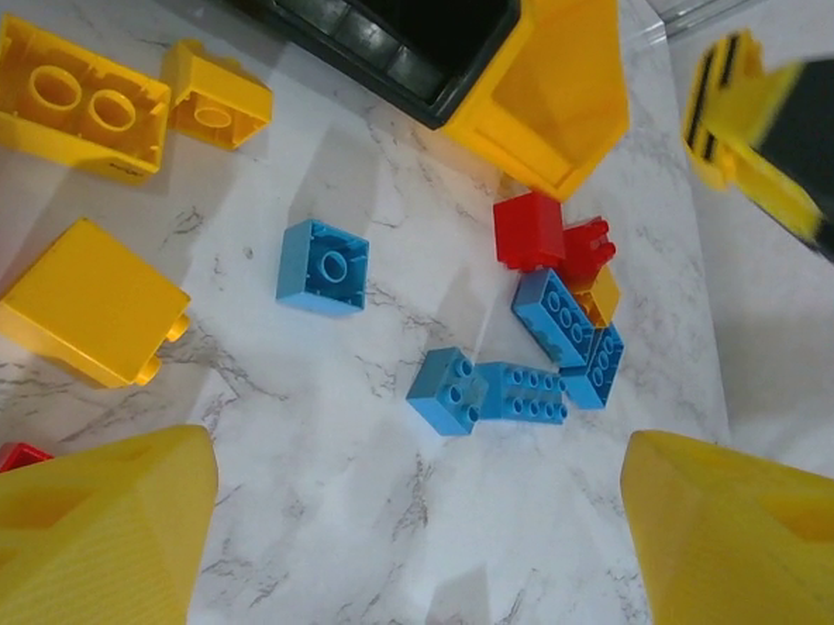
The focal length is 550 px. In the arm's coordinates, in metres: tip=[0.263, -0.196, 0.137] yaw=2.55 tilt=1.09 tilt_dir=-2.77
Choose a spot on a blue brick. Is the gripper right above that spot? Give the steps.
Blue brick: pixel (323, 268)
Going straight down, the gripper lands at: (133, 451)
Error right in the image ~ 0.055 m
Error up in the image ~ 0.073 m
Image right, in the arm's axes = (cos(yaw), sin(yaw)) = (cos(2.55), sin(2.55)) = (-0.830, 0.558)
Image up, in the arm's axes = (-sin(yaw), cos(yaw)) = (-0.558, -0.830)
Move = error right * image right + error up * image up = 0.055 * (-0.830, 0.558) + 0.073 * (-0.558, -0.830) = (-0.086, -0.030) m
Goal = tip + move = (0.263, -0.196) + (-0.086, -0.030) = (0.177, -0.226) m
Length of the move = sqrt((-0.086)**2 + (-0.030)**2) = 0.091 m
Lined up (within 0.02 m)? 0.091 >= 0.02, so no
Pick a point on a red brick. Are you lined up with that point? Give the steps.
Red brick: pixel (531, 228)
Going straight down, the gripper lands at: (133, 451)
Error right in the image ~ 0.201 m
Error up in the image ~ 0.134 m
Image right, in the arm's axes = (cos(yaw), sin(yaw)) = (cos(2.55), sin(2.55)) = (-0.830, 0.558)
Image up, in the arm's axes = (-sin(yaw), cos(yaw)) = (-0.558, -0.830)
Move = error right * image right + error up * image up = 0.201 * (-0.830, 0.558) + 0.134 * (-0.558, -0.830) = (-0.242, 0.001) m
Goal = tip + move = (0.263, -0.196) + (-0.242, 0.001) = (0.021, -0.195) m
Length of the move = sqrt((-0.242)**2 + 0.001**2) = 0.242 m
Lined up (within 0.02 m)? 0.242 >= 0.02, so no
